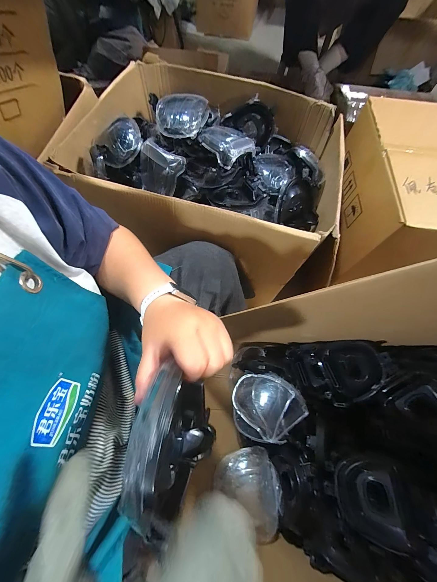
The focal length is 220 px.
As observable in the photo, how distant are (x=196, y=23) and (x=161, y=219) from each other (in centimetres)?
216.8

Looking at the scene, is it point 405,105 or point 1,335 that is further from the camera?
point 405,105

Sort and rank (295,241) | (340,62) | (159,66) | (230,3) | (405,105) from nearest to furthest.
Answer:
(295,241) → (405,105) → (159,66) → (340,62) → (230,3)

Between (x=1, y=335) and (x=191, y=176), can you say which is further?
(x=191, y=176)

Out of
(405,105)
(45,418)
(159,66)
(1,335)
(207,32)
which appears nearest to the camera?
(1,335)

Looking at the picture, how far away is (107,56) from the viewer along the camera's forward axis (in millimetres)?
958

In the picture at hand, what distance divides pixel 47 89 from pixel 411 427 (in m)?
1.03

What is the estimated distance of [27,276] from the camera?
217mm

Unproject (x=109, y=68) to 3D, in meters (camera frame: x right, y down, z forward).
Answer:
(-0.471, -0.969, 0.973)

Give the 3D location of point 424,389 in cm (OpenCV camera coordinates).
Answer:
(40.3, 19.3, 43.1)

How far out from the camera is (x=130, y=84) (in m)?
0.65

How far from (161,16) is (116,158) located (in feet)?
3.88

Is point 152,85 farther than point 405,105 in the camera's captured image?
Yes

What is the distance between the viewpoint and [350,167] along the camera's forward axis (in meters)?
0.65

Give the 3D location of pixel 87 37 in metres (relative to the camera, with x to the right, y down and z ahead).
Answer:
(-0.680, -1.324, 1.165)

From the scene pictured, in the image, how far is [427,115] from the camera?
0.54 m

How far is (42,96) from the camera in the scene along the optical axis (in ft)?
1.63

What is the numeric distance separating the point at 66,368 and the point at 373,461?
20.74 inches

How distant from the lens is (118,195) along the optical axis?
18.40 inches

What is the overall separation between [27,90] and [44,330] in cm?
54.5

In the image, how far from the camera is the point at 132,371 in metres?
0.39

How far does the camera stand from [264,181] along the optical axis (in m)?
0.63

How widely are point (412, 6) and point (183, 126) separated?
188.2 centimetres
